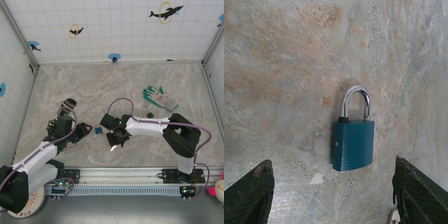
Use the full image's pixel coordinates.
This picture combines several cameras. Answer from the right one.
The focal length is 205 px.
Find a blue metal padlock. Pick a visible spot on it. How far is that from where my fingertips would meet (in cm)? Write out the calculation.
Where the fingertips would meet: at (333, 170), depth ≈ 9.6 cm
Blue metal padlock: at (353, 143), depth ≈ 14.7 cm
Ahead = object depth − fingertip depth = 14.7 − 9.6 = 5.1 cm
Right of the fingertips ≈ 1.5 cm
Down from the fingertips ≈ -0.2 cm
Distance = √(ahead² + right² + down²) = √(5.1² + 1.5² + (-0.2)²) = 5.3 cm
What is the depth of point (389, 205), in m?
0.208
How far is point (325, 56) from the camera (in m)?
0.143
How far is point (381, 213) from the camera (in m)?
0.199
